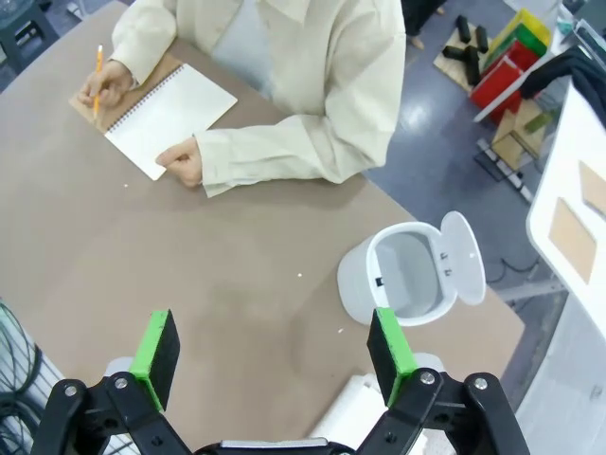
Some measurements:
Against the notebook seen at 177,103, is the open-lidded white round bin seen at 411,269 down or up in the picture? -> Down.
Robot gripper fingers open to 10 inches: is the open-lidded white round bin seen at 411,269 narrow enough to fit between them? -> Yes.
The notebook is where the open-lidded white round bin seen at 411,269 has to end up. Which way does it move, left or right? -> Left.
